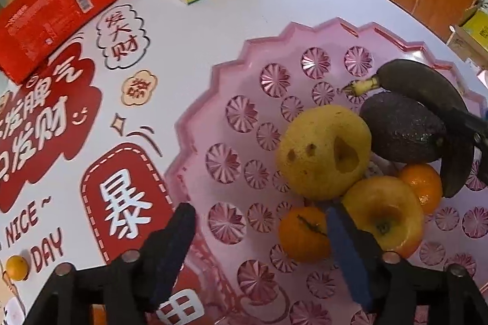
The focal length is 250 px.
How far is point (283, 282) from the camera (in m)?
0.143
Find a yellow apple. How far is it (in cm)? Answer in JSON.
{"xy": [384, 214], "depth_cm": 13.4}
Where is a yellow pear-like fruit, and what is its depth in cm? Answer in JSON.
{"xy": [319, 150], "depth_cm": 15.3}
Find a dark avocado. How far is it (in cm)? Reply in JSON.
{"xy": [404, 130], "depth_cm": 15.8}
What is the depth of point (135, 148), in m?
0.233
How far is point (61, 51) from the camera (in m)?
0.333
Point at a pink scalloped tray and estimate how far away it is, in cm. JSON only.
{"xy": [243, 97], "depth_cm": 19.0}
